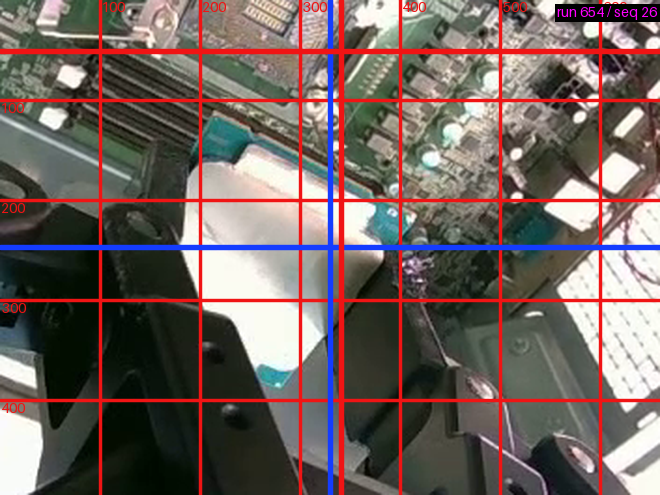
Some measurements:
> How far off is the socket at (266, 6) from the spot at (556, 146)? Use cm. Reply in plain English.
Approximately 14.1 centimetres.
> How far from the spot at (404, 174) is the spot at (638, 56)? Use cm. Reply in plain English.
Straight line: 10.2 centimetres.
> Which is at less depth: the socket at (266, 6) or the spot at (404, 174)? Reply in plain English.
The socket at (266, 6), by the look of it.
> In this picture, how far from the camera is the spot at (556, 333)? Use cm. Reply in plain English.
32.6 centimetres from the camera.
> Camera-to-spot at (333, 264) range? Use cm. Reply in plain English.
Looks like 14.9 centimetres.
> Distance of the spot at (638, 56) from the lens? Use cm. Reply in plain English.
31.8 centimetres.
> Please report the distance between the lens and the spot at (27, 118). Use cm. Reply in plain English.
I'd estimate 31.0 centimetres.
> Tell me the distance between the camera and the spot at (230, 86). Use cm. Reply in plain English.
The spot at (230, 86) sits about 30.9 centimetres away.
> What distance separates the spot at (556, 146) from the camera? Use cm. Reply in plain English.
Roughly 34.1 centimetres.
